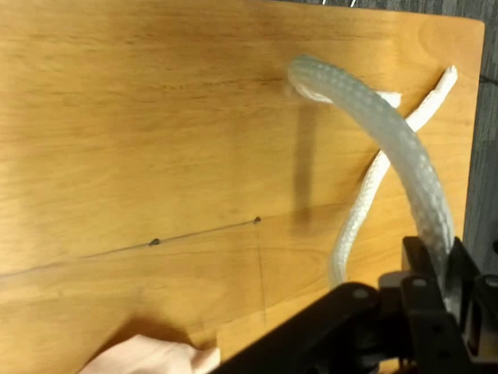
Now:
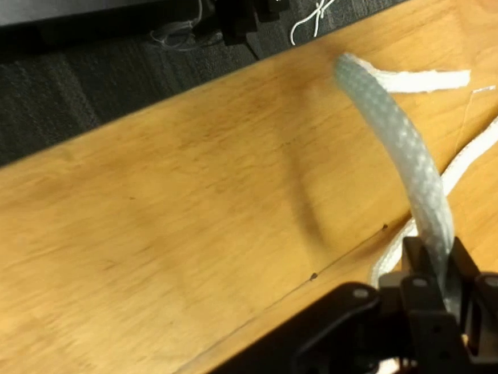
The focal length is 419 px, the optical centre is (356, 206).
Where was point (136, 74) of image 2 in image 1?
hidden
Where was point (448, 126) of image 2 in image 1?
[358, 145]
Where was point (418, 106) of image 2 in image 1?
[332, 112]
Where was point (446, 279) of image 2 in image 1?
on the gripper
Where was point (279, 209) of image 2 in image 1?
[138, 152]
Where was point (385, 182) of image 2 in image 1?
[273, 173]
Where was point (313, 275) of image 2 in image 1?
[155, 241]
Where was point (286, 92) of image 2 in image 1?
[189, 35]
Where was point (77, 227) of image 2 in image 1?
out of view
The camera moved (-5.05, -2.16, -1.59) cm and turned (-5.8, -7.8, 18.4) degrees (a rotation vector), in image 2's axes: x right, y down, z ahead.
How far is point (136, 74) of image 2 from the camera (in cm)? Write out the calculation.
Match in image 1: hidden, so can't triangulate
Depth by eye: about 96.7 cm
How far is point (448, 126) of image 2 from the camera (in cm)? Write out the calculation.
Match in image 1: (358, 145)
Lens distortion: small
With the camera's turn undone = (358, 145) rotated by (5.8, 7.8, -18.4) degrees = (388, 94)
Disparity in x = 388 - 448 = -60 px
Pixels from centre = 388 - 356 = 32 px
Depth = (focal length * move right - pixels from centre * move ahead) / disparity = (419 * (-5.05) - 32 * (-1.59)) / (-60) = (-2115.95 - (-50.88)) / (-60) = -2065.07 / (-60) = 34.4 cm
